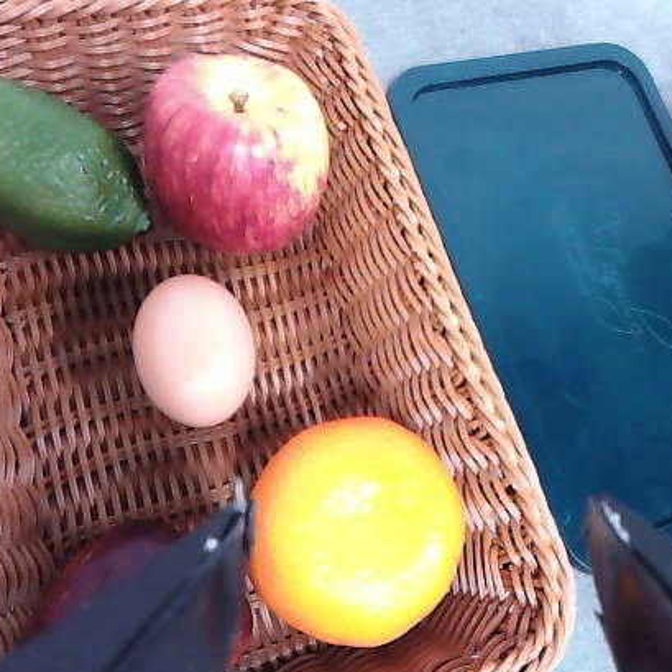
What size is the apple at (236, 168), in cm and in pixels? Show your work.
Physical size: about 7.6 cm
Endpoints: (236, 55), (236, 252)
Apparent size = 252 - 55 = 197 px
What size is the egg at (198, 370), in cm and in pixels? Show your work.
Physical size: about 5.8 cm
Endpoints: (175, 276), (212, 424)
Apparent size = sqrt((212 - 175)^2 + (424 - 276)^2) = 153 px
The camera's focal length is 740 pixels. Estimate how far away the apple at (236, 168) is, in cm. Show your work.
Depth = focal length * physical size / apparent size = 740 * 7.6 / 197 = 28.5 cm
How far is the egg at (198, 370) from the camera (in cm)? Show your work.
Depth = focal length * physical size / apparent size = 740 * 5.8 / 153 = 28.1 cm
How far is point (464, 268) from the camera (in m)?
0.37
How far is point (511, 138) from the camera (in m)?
0.40
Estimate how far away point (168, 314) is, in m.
0.27
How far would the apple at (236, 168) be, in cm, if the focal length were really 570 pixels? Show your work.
Depth = focal length * physical size / apparent size = 570 * 7.6 / 197 = 22.0 cm
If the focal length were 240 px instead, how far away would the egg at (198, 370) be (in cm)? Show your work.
Depth = focal length * physical size / apparent size = 240 * 5.8 / 153 = 9.1 cm
